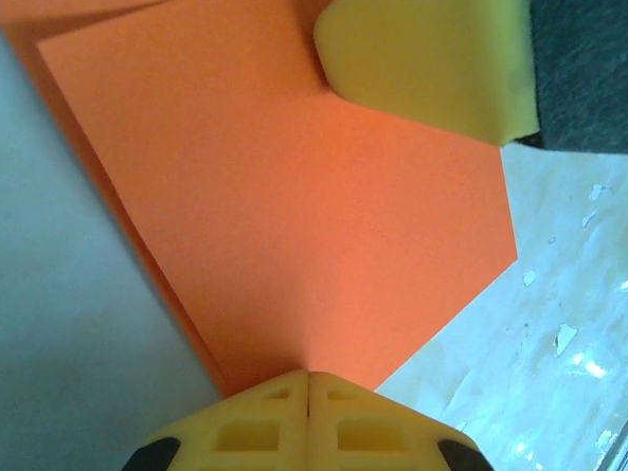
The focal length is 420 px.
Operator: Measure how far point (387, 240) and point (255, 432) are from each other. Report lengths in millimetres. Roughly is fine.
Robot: Around 51mm.
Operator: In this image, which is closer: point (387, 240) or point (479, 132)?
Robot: Point (479, 132) is closer.
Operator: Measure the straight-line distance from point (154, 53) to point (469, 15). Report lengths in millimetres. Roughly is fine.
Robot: roughly 46mm
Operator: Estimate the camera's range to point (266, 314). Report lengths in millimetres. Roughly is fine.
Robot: Its depth is about 83mm.
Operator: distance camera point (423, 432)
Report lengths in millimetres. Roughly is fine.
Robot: It's roughly 66mm from the lens.
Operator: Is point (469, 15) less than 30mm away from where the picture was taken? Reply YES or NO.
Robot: NO.
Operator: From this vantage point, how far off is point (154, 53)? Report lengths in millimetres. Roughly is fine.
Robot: That's 64mm.
